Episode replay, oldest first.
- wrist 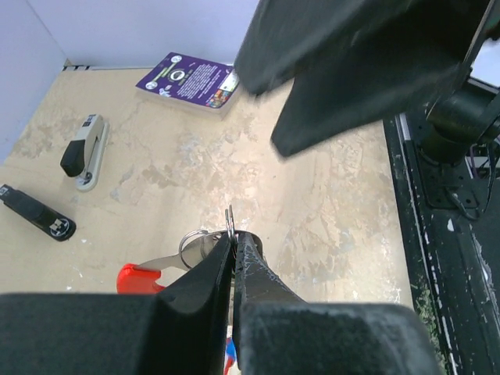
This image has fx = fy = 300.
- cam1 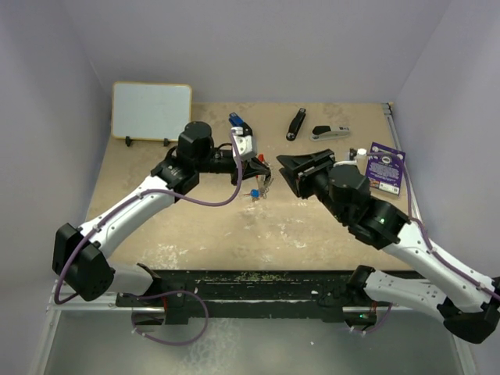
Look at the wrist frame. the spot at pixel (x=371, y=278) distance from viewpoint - 0.404 m
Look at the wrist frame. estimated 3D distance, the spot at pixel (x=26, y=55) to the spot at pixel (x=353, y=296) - 0.772 m
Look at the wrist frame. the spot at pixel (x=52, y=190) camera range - 0.526 m
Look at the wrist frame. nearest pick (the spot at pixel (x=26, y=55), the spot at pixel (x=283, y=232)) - The spot at pixel (x=283, y=232)
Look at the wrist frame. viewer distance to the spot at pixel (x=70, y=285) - 0.434 m
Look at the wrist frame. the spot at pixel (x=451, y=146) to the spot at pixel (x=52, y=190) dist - 0.648 m
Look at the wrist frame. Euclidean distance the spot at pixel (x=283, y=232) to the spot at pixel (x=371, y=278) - 0.134 m
